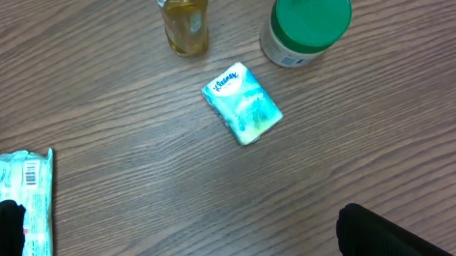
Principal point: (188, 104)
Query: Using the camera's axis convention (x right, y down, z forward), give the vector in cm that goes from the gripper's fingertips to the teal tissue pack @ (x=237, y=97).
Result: 5.0, -4.2, 22.6
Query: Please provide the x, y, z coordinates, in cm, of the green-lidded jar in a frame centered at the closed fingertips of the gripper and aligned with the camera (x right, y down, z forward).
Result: 10.3, -10.4, 17.5
